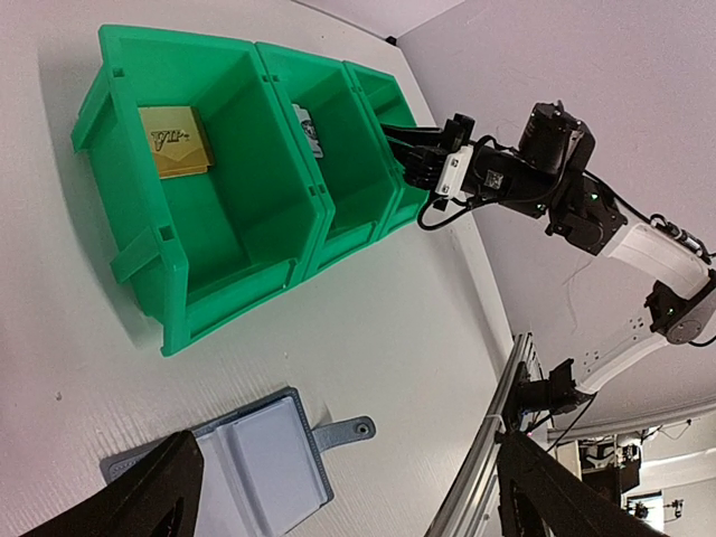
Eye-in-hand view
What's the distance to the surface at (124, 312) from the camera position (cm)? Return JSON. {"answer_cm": 20.5}
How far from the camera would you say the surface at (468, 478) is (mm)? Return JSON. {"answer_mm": 468}
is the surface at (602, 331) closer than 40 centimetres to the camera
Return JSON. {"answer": false}
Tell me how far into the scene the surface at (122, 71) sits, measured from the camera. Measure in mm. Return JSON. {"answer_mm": 158}
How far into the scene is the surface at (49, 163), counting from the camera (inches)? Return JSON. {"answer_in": 7.2}
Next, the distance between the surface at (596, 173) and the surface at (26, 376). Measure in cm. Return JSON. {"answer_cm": 86.7}
